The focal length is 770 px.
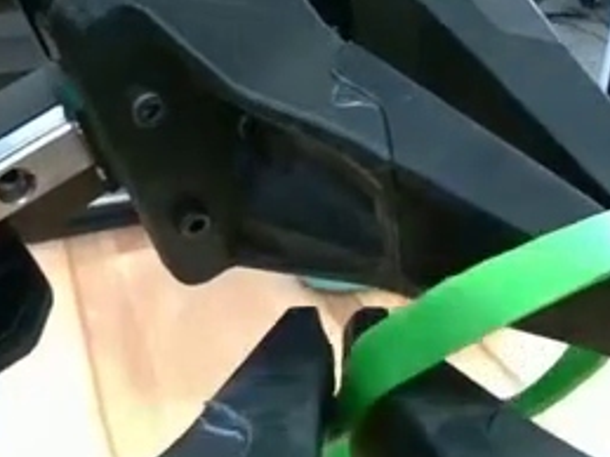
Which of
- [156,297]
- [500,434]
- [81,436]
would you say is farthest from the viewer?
[156,297]

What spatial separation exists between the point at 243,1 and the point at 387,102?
0.023 meters

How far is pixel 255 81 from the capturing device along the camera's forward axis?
0.316ft

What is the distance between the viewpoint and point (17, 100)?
0.398 feet

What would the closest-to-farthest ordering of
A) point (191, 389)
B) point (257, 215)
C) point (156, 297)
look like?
point (257, 215) → point (191, 389) → point (156, 297)

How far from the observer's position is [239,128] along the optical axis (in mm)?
116

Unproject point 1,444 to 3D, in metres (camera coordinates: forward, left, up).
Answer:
(0.372, 0.150, -0.106)

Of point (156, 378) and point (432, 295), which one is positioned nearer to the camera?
point (432, 295)

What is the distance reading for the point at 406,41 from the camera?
0.110m

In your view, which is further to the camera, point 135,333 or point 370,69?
point 135,333

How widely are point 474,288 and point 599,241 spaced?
0.52 inches

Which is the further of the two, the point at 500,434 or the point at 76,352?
the point at 76,352

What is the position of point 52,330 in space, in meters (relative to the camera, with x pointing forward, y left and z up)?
(0.448, 0.149, -0.060)

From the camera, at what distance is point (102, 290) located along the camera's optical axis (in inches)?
18.94

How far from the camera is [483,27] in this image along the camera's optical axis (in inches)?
3.96

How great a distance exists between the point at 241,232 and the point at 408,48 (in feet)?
0.134

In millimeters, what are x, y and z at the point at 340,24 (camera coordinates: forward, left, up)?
(130, -6, 34)

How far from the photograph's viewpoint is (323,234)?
115 mm

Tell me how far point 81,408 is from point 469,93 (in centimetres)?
34.1

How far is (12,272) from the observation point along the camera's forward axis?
13.4 cm

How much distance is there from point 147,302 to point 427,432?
1.365 ft

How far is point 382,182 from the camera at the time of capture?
0.309 feet

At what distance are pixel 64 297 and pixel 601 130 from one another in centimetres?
43.0
